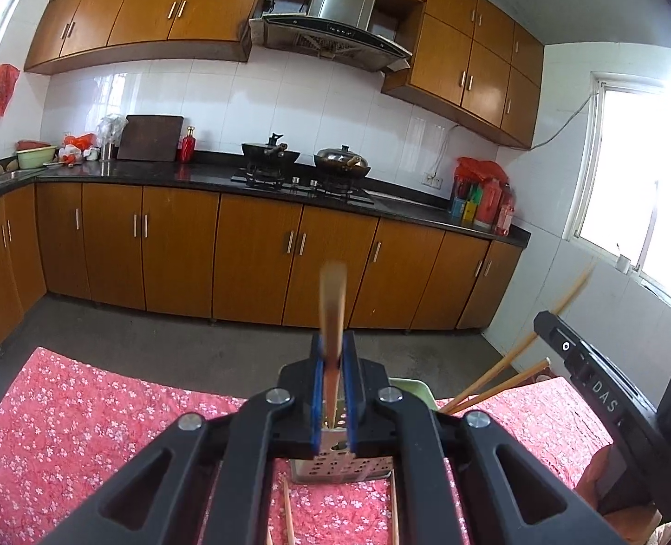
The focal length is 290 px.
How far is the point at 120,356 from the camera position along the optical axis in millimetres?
1009

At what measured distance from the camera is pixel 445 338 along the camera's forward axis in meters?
1.847

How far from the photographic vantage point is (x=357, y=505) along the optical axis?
0.840 ft

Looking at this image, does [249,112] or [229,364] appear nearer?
[229,364]

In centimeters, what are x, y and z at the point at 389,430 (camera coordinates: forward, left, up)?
(6.9, -1.5, -4.3)

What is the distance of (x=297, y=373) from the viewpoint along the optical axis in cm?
9.1

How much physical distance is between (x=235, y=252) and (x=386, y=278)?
791 mm

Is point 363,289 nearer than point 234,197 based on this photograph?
No

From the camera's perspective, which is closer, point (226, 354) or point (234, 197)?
point (234, 197)

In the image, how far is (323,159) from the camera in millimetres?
1410

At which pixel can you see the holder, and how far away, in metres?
(341, 472), 0.271 metres

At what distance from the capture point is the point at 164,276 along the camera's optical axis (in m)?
1.226

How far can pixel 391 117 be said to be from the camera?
5.510ft

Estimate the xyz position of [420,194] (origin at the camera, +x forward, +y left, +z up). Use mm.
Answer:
(1945, -610, 560)

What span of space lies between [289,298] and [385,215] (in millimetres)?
636

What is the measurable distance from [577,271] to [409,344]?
3.911 feet

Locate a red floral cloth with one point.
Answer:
(101, 423)

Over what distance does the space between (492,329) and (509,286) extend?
14.12 inches

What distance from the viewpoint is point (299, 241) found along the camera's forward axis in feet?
4.326
